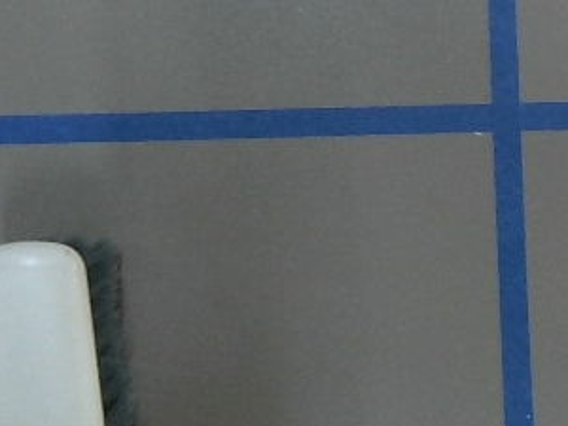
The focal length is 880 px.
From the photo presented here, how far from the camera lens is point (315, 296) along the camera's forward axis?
301 mm

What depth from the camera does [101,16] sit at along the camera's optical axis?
0.31 metres

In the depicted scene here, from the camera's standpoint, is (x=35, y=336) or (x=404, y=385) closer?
(x=35, y=336)

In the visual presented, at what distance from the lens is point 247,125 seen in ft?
1.00

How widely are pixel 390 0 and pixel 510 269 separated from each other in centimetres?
10.3

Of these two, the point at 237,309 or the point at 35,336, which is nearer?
the point at 35,336

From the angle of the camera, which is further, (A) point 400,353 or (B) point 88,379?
(A) point 400,353

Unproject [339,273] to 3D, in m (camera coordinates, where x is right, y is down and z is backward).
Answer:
(0.019, 0.021, -0.301)

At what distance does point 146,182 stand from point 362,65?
8.5 centimetres

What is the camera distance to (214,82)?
12.01 inches

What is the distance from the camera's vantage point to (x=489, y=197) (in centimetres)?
29.9

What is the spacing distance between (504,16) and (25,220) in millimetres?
180

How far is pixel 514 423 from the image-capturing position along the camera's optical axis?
296 millimetres

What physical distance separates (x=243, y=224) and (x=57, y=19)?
0.315 ft

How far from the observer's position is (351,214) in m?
0.30

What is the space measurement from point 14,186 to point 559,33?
0.20 m

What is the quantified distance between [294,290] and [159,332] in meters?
0.05

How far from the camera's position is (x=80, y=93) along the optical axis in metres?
0.31

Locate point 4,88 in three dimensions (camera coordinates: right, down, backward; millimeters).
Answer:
(-96, -43, -309)

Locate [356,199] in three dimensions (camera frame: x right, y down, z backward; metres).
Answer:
(0.025, -0.005, -0.301)

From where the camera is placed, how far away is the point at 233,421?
0.30 m
